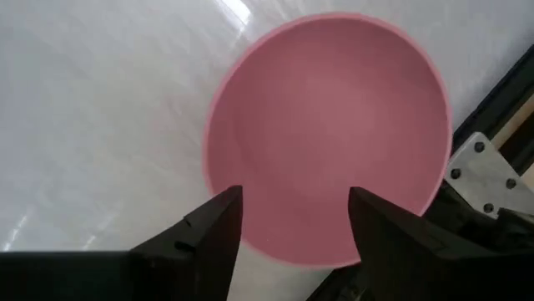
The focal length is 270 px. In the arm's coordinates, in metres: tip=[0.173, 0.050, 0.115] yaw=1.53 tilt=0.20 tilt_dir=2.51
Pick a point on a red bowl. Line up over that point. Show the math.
Red bowl: pixel (329, 120)
Where the gripper would land: (269, 149)
Gap right in the image ≈ 0.048 m
Gap up in the image ≈ 0.021 m
Image right, in the arm's axes = (cos(yaw), sin(yaw)) = (cos(1.53), sin(1.53)) = (0.041, 0.999)
Image up, in the arm's axes = (-sin(yaw), cos(yaw)) = (-0.999, 0.041)
Move = gap right × image right + gap up × image up = 0.048 × (0.041, 0.999) + 0.021 × (-0.999, 0.041) = (-0.019, 0.049) m
Goal = tip + move = (0.173, 0.050) + (-0.019, 0.049) = (0.154, 0.099) m
Length of the move = √((-0.019)² + 0.049²) = 0.053 m
Lined up to begin with (within 0.02 m)? 0.053 ≥ 0.02, so no
